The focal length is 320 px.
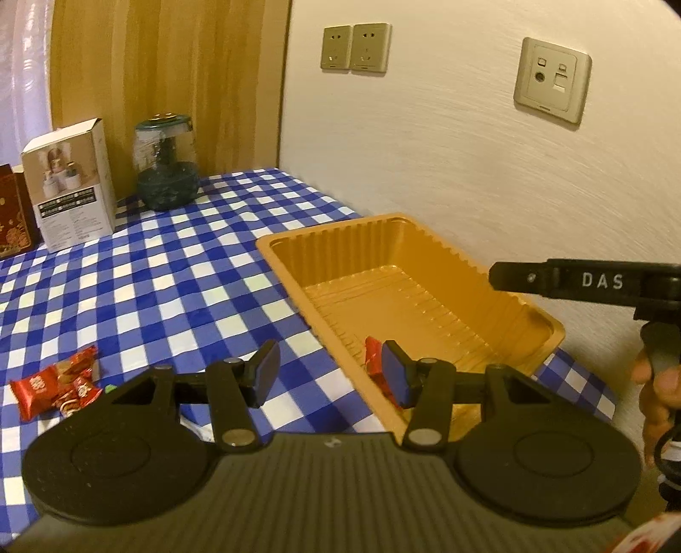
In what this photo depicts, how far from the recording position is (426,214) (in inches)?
17.32

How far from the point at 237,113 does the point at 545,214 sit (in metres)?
0.601

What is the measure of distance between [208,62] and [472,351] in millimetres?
662

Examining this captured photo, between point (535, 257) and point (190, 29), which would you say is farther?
point (190, 29)

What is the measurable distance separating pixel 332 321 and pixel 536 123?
0.316 m

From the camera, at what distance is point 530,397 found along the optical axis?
0.237 feet

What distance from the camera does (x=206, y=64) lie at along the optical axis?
497 mm

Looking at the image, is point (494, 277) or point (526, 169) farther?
point (526, 169)

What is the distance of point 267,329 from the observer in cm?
31.2

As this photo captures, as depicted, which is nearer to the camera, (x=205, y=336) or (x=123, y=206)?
(x=205, y=336)

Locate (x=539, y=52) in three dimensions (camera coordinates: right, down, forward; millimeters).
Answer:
(225, -234, 225)

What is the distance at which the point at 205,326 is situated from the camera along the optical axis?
305 millimetres

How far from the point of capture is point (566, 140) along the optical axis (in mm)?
247

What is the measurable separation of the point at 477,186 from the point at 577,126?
156mm

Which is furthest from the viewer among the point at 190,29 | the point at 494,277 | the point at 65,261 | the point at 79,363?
the point at 190,29

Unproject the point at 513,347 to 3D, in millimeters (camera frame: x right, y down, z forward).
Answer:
(190, 82, 286)

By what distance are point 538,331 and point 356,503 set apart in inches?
11.69

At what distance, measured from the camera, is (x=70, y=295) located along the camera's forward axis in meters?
0.308

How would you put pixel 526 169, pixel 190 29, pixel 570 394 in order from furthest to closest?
pixel 190 29 > pixel 526 169 > pixel 570 394

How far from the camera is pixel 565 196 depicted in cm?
27.0

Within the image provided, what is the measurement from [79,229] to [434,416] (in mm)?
546

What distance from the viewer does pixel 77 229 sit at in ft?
1.272

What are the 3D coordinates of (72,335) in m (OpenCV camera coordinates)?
(-0.285, 0.074, 0.259)
